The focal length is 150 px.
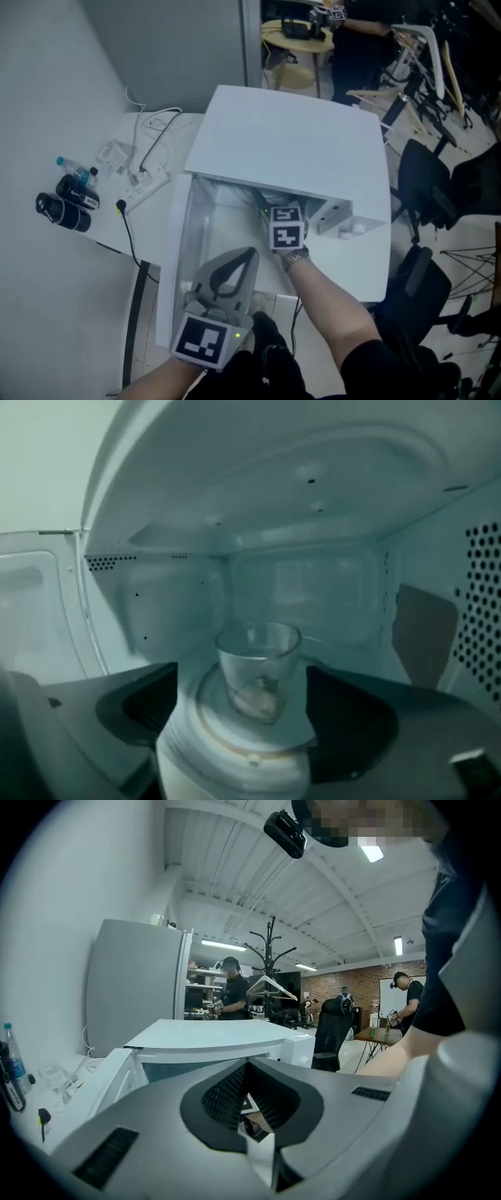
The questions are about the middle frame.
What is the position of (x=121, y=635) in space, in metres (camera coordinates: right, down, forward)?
(-0.159, 0.046, 0.152)

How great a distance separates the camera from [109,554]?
0.13 m

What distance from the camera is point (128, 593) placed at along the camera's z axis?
160 mm

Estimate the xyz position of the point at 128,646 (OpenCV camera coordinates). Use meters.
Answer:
(-0.158, 0.064, 0.161)

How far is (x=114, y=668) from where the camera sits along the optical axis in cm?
14.3

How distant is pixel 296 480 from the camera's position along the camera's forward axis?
91mm

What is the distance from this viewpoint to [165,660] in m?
0.22

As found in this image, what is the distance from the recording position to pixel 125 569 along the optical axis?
0.507 feet

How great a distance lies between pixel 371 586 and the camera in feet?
0.73

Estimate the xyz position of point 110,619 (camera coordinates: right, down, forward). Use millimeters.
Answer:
(-162, 24, 137)

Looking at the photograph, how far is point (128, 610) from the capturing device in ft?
0.53

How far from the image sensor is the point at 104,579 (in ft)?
0.42
